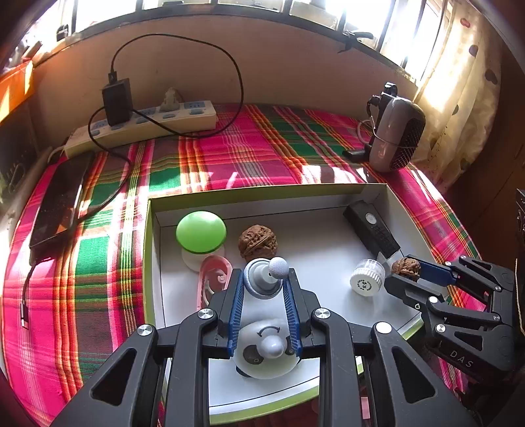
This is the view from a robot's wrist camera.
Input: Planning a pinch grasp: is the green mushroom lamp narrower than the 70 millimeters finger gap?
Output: Yes.
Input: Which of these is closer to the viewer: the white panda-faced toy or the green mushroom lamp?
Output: The white panda-faced toy.
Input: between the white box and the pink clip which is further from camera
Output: The white box.
